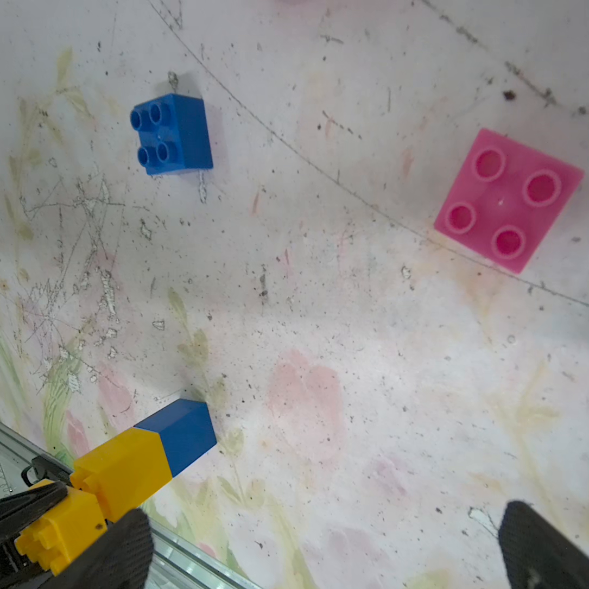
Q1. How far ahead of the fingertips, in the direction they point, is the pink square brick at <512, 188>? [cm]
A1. 5.4 centimetres forward.

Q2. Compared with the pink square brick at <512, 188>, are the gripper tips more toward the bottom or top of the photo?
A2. Bottom.

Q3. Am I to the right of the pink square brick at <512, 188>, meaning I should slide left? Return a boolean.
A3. false

